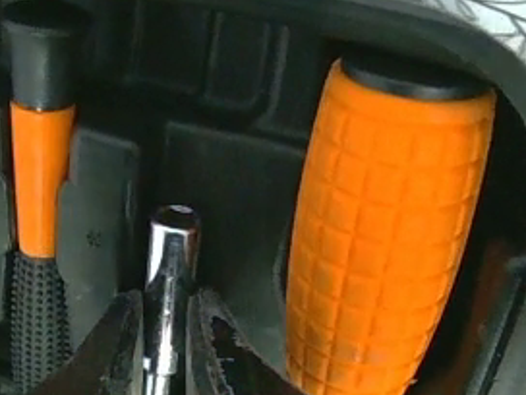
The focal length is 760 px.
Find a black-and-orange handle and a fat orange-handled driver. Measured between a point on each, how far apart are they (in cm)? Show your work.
Black-and-orange handle: pixel (43, 30), depth ≈ 12.9 cm
Fat orange-handled driver: pixel (397, 155), depth ≈ 11.3 cm
Gap across the image ≈ 6.0 cm
Depth gap = 12.9 − 11.3 = 1.6 cm
Total distance = √(gap across the image² + depth gap²) = √(6.0² + 1.6²) = 6.2 cm
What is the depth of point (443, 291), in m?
0.126
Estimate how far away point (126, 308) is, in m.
0.128
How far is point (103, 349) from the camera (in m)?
0.107
